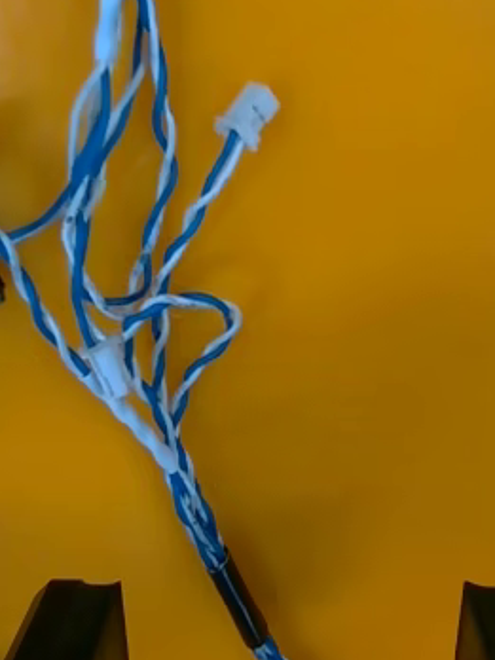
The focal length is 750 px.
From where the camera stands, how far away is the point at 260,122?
101mm

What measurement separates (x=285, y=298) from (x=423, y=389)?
29mm

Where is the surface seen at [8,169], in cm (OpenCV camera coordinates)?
(-3.4, -2.3, 10.8)

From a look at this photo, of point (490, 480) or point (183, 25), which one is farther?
point (490, 480)

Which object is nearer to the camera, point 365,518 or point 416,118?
point 416,118

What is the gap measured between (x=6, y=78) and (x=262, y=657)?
112 mm

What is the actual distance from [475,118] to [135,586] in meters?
0.101

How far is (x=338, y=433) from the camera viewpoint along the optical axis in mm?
128

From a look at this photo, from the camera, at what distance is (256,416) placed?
0.127 m

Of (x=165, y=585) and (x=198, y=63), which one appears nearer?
(x=198, y=63)

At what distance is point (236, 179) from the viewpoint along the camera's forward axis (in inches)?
4.28

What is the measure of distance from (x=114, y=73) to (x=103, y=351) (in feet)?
0.128

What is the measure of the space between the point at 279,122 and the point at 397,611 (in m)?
0.096

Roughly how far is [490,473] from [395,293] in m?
0.040

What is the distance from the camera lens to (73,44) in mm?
100

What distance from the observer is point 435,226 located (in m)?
0.112

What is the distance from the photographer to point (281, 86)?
0.337ft

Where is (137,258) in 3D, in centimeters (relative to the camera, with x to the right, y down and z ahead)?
(-1.6, -1.1, 11.3)

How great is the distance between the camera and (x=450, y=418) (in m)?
0.127

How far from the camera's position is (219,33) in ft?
0.327

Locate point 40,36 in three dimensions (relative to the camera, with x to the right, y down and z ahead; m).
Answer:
(-0.028, -0.040, 0.100)
